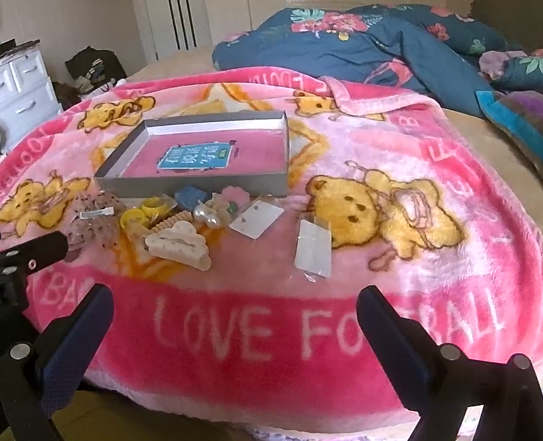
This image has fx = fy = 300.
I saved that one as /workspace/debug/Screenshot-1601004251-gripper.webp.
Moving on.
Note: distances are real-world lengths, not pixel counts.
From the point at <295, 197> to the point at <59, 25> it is 2520 millimetres.
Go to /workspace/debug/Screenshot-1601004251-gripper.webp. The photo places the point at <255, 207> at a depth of 371 millimetres.
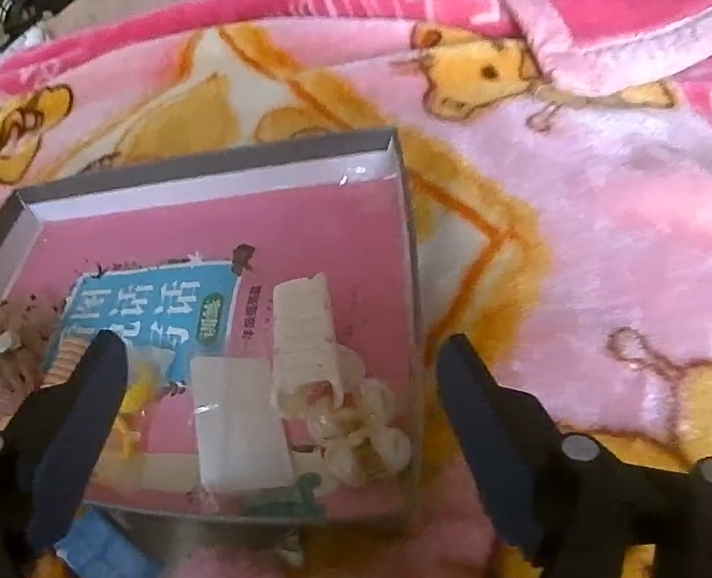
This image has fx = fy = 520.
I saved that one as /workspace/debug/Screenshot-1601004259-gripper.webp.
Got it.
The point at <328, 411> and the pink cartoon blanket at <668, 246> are 197 millimetres apart.
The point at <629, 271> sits 246 millimetres from the camera.
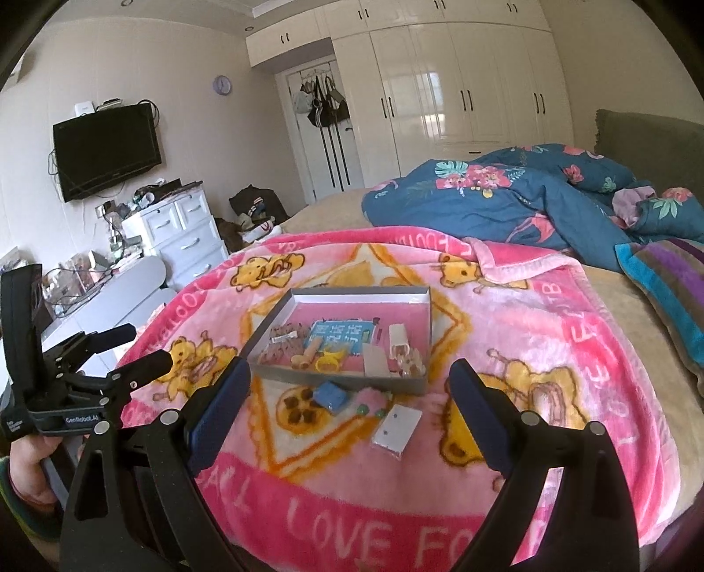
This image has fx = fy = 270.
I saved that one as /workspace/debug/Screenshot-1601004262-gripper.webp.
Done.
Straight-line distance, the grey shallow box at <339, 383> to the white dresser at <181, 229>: 1516 millimetres.
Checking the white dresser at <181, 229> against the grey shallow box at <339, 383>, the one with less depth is the grey shallow box.
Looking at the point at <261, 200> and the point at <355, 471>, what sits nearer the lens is the point at <355, 471>.
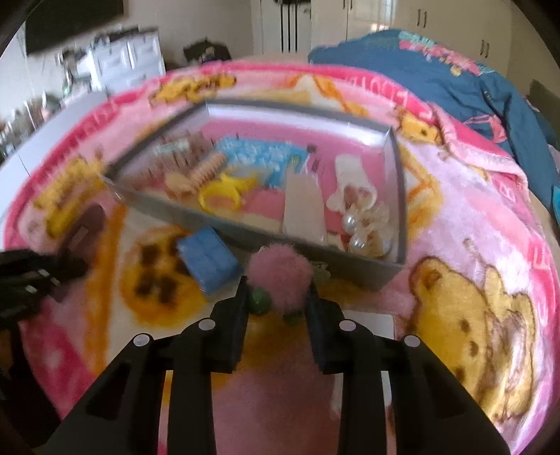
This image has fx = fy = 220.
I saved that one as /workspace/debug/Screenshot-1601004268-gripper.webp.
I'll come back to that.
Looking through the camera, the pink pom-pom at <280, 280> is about 111 millimetres away.
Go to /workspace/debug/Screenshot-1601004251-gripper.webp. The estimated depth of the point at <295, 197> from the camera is 419 millimetres.
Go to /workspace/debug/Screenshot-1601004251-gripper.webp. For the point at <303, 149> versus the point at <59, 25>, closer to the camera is the point at <303, 149>.
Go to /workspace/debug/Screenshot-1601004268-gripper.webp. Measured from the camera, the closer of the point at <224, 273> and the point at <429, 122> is the point at <224, 273>.
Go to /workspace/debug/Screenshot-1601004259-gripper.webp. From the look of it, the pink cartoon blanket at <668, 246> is 246 millimetres from the camera.
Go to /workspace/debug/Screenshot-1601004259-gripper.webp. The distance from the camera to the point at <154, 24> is 538 millimetres.
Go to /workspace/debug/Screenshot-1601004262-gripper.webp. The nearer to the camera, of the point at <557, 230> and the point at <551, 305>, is the point at <551, 305>.
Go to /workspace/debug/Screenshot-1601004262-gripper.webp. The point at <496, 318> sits 425 millimetres from the camera.
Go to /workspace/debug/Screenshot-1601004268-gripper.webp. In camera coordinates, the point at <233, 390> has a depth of 102 millimetres.
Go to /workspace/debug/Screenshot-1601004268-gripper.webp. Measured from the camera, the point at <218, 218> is 147 millimetres away.
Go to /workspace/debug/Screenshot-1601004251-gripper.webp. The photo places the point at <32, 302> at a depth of 263 millimetres.
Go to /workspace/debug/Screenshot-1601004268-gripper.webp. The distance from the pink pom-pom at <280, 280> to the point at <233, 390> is 76 millimetres.
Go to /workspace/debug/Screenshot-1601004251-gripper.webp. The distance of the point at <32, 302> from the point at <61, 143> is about 492 millimetres.
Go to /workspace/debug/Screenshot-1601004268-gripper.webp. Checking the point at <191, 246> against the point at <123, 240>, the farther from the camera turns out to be the point at <123, 240>.
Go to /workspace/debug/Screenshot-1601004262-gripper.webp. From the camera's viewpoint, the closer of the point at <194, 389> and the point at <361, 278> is the point at <194, 389>.
